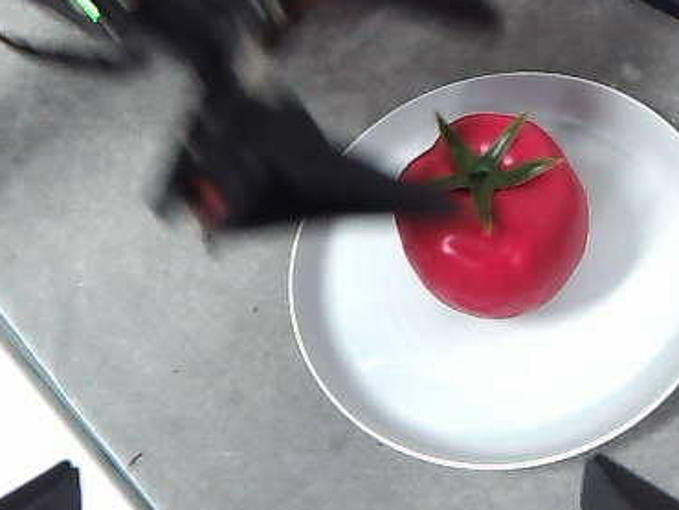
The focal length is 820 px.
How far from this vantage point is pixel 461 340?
1.189 ft

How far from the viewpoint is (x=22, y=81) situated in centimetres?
53.6

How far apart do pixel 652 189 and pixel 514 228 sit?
0.271 ft

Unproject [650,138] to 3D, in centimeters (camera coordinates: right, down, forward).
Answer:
(13.4, -5.0, 36.2)

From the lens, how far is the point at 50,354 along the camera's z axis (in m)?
0.438

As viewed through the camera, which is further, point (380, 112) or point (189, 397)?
point (380, 112)

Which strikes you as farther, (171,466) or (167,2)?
(171,466)

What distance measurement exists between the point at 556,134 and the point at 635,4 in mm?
80

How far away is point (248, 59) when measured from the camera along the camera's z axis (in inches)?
10.92

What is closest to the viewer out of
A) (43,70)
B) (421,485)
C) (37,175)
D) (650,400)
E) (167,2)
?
(167,2)

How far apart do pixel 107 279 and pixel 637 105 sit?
279 mm

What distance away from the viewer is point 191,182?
293 mm

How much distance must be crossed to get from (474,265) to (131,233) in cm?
21.4

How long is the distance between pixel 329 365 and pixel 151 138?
0.626 feet

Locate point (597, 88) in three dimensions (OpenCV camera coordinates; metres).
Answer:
(0.115, -0.074, 0.376)

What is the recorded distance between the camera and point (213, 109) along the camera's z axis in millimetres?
282

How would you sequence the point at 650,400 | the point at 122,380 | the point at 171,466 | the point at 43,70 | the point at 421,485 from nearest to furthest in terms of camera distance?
the point at 650,400
the point at 421,485
the point at 171,466
the point at 122,380
the point at 43,70

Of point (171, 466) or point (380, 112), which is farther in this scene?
point (380, 112)

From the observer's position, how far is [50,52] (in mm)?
538

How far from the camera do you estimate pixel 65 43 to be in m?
0.538

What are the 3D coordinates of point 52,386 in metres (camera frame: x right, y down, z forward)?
(-0.154, 0.071, 0.442)

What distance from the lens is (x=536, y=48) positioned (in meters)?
0.415

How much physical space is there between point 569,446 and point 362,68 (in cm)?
23.0
